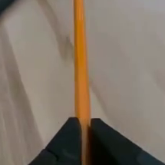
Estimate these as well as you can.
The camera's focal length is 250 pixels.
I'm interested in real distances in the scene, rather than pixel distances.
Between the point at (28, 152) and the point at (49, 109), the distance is 3.2 centimeters.
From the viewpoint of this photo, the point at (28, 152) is 13.2 centimeters away.
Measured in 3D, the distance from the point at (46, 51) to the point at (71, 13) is 6.0 centimeters.
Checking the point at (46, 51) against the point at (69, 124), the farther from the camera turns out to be the point at (46, 51).
